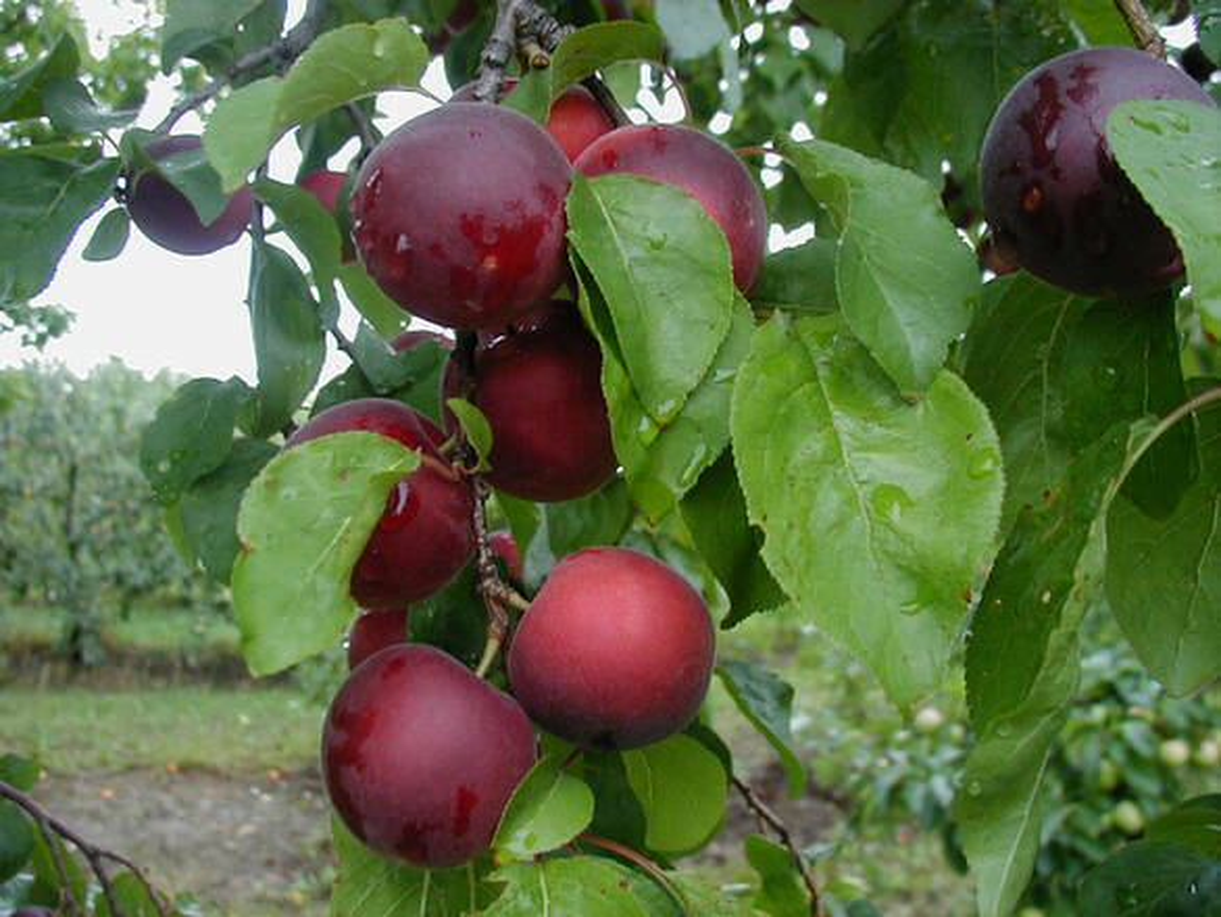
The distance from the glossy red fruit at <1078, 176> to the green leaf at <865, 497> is 8.4 cm.
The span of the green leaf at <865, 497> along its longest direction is 7.6 cm.
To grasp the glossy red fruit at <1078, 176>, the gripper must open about 5.0 cm.
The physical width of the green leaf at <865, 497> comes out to 4.9 cm.
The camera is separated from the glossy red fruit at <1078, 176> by 38.5 cm.
